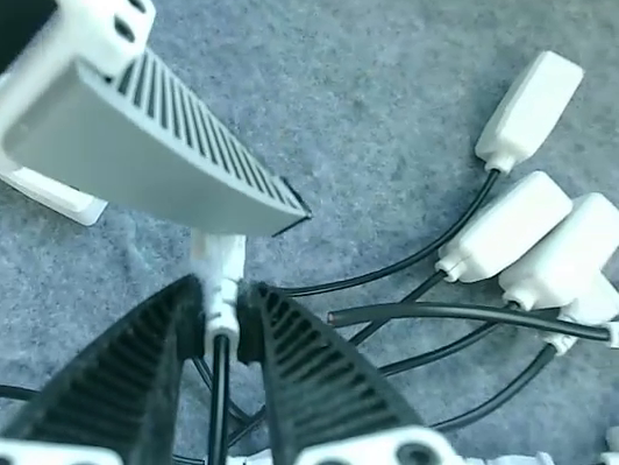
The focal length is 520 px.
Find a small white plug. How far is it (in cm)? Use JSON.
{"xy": [506, 229], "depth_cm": 20.3}
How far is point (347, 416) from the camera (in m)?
0.083
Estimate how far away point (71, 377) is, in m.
0.088
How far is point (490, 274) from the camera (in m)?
0.200
